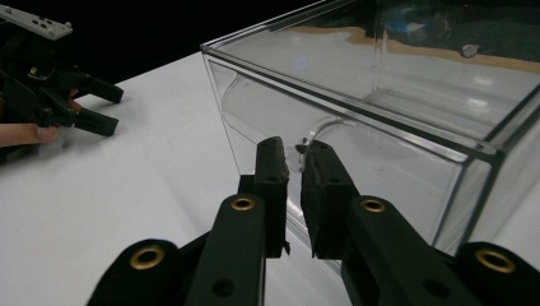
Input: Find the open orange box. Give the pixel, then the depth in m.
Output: I don't see the open orange box anywhere in the frame.
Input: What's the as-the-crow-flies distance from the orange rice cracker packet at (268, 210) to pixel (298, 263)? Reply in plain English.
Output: I can't see the orange rice cracker packet here.
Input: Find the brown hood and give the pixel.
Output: I can't find the brown hood in this picture.
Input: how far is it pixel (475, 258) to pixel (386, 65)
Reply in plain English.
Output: About 0.265 m apart.
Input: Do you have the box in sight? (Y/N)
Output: Y
